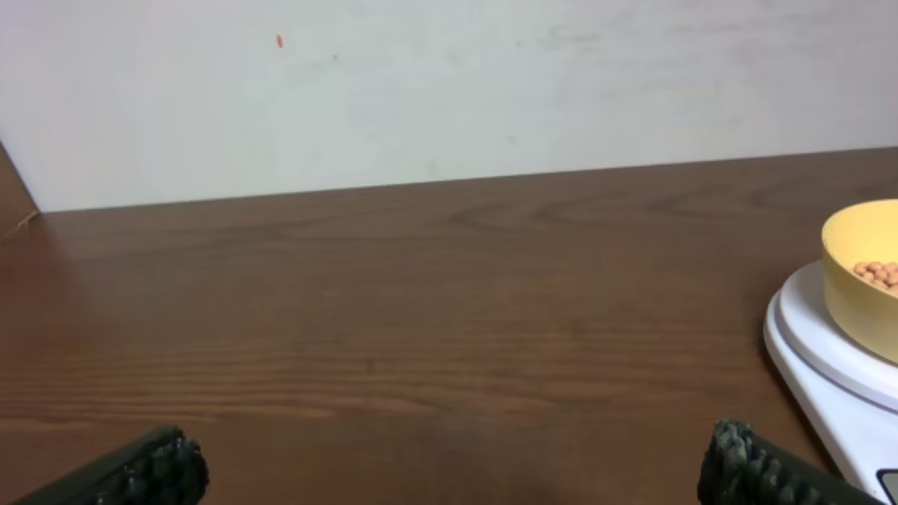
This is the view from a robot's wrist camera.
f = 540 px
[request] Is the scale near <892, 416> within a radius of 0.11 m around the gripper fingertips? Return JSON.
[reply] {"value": false}
